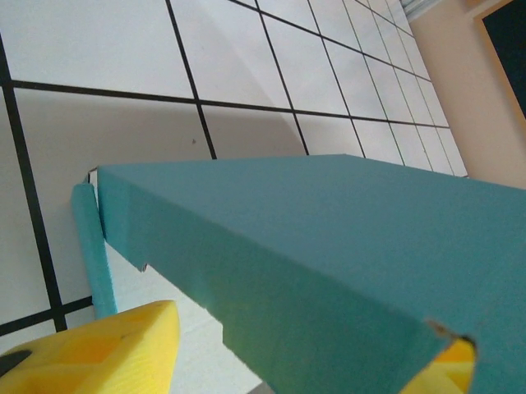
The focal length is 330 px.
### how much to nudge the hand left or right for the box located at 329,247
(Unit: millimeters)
16 mm to the right.

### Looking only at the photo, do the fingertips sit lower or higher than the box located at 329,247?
Lower.

